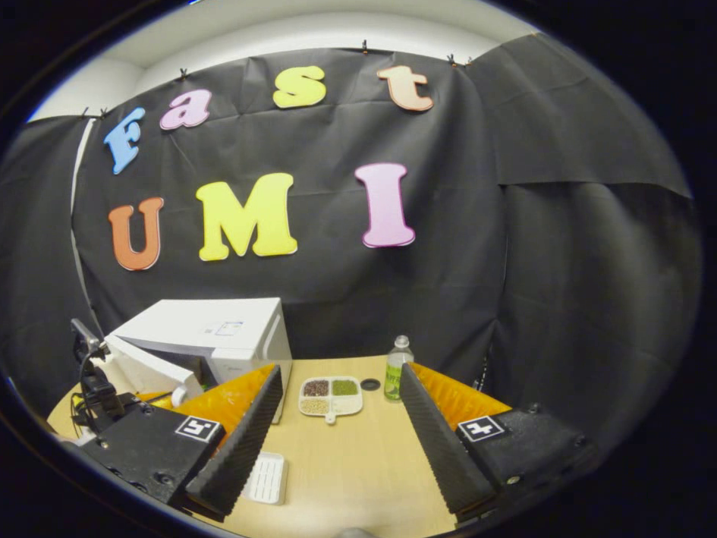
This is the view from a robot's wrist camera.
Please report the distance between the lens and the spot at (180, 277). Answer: 72 centimetres or so.
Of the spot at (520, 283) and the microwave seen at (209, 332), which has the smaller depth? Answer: the microwave seen at (209, 332)
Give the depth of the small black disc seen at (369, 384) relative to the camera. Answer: Looks like 56 centimetres.
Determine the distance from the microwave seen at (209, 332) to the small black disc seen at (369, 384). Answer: Just about 41 centimetres.
